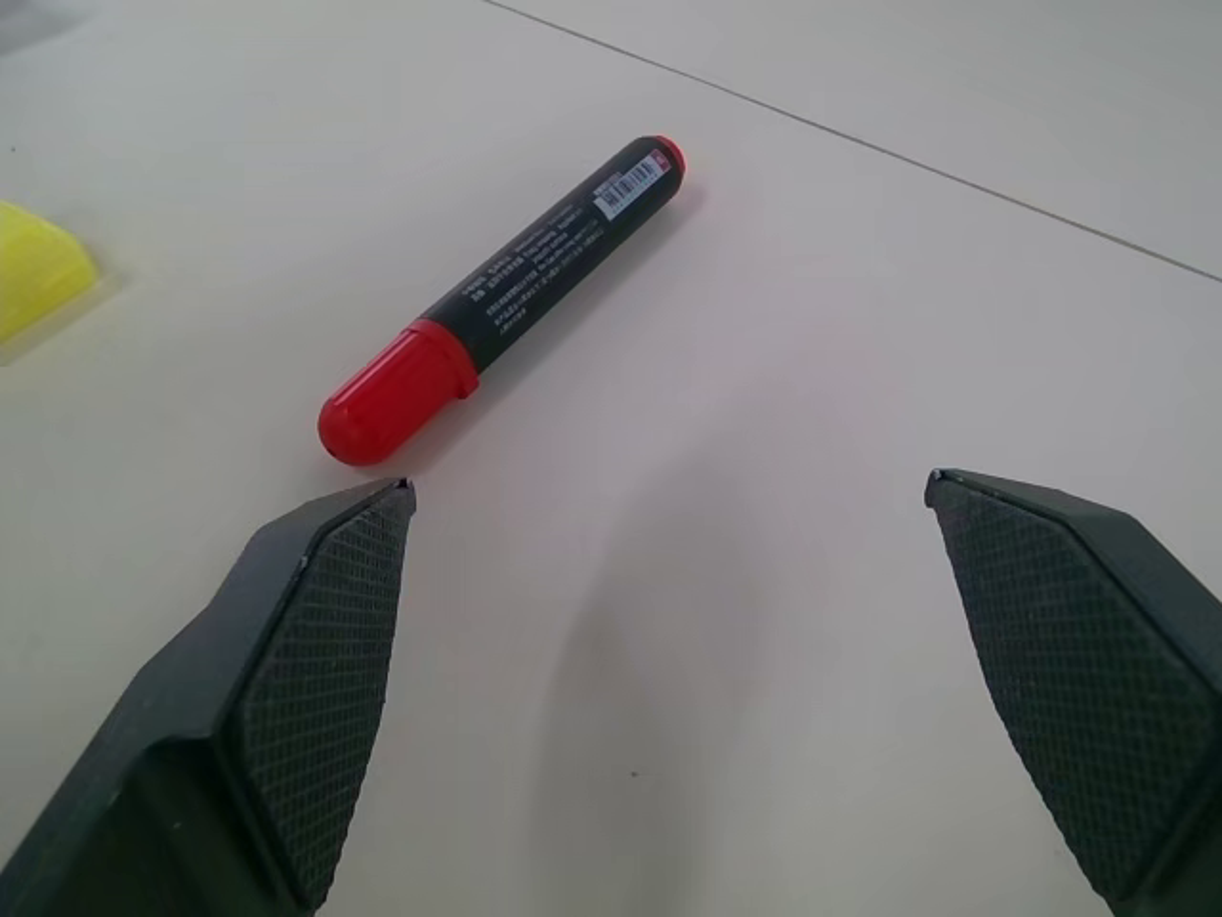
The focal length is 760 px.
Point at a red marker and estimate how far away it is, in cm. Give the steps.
Location: (430, 367)
Edge pixels: (476, 269), (528, 327)
Span in the image = sqrt((528 - 476)**2 + (327 - 269)**2) = 78 px
Real span ~ 1.7 cm
Distance from the camera = focal length * real span / span in the image = 760 * 1.7 / 78 = 16.6 cm
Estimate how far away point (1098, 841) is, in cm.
6.7
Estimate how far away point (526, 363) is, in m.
0.176
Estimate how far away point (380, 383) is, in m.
0.147
